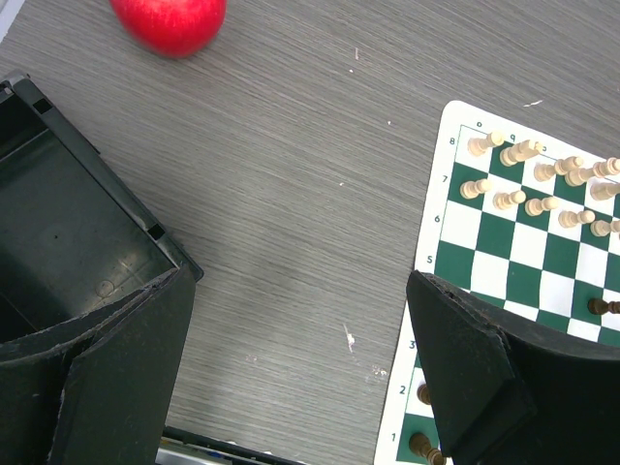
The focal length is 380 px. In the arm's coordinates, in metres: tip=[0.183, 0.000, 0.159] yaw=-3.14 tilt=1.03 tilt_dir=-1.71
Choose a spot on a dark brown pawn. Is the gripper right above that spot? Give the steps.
Dark brown pawn: at (597, 305)
Where the gripper would land: (260, 283)
Gap right in the picture ≈ 0.312 m
Gap up in the picture ≈ -0.020 m
Picture right, in the arm's axes = (cos(yaw), sin(yaw)) = (cos(-3.14), sin(-3.14)) = (-1.000, -0.002)
Picture up, in the arm's axes = (-sin(yaw), cos(yaw)) = (0.002, -1.000)
Move = gap right × picture right + gap up × picture up = 0.312 × (-1.000, -0.002) + (-0.020) × (0.002, -1.000) = (-0.312, 0.019) m
New position = tip + move = (0.183, 0.000) + (-0.312, 0.019) = (-0.129, 0.019) m
Distance to move = √((-0.312)² + 0.019²) = 0.313 m
Lined up (within 0.02 m)? 0.313 ≥ 0.02, so no
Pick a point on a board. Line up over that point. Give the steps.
Board: at (539, 268)
Where the gripper would land: (260, 283)
Gap right in the picture ≈ 0.257 m
Gap up in the picture ≈ 0.014 m
Picture right, in the arm's axes = (cos(yaw), sin(yaw)) = (cos(-3.14), sin(-3.14)) = (-1.000, -0.002)
Picture up, in the arm's axes = (-sin(yaw), cos(yaw)) = (0.002, -1.000)
Move = gap right × picture right + gap up × picture up = 0.257 × (-1.000, -0.002) + 0.014 × (0.002, -1.000) = (-0.257, -0.015) m
New position = tip + move = (0.183, 0.000) + (-0.257, -0.015) = (-0.074, -0.015) m
Distance to move = √((-0.257)² + (-0.015)²) = 0.257 m
Lined up already (within 0.02 m)? 0.257 ≥ 0.02, so no
